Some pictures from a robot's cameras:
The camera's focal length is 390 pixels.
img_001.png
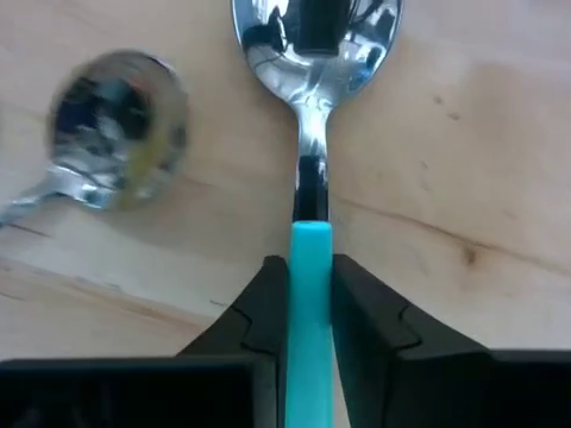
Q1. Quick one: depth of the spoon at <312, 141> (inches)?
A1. 3.8 inches, roughly.

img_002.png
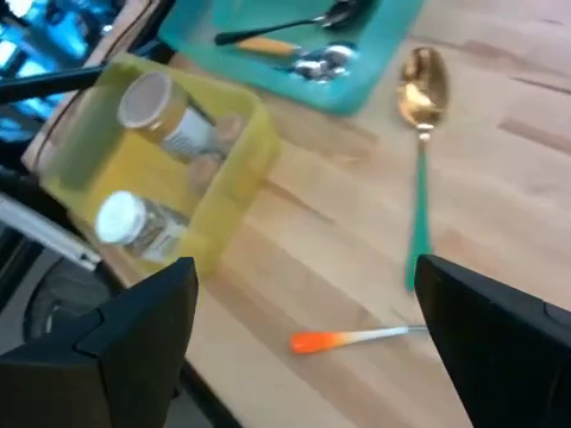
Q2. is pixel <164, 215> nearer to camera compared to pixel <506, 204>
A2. No

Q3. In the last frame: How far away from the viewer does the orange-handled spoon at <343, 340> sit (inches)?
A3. Looks like 12.1 inches.

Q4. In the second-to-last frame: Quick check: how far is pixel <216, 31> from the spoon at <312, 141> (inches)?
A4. Roughly 1.5 inches.

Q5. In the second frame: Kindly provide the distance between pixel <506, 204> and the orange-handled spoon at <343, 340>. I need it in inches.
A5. roughly 6.3 inches

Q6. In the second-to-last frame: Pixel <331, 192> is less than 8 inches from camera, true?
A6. Yes

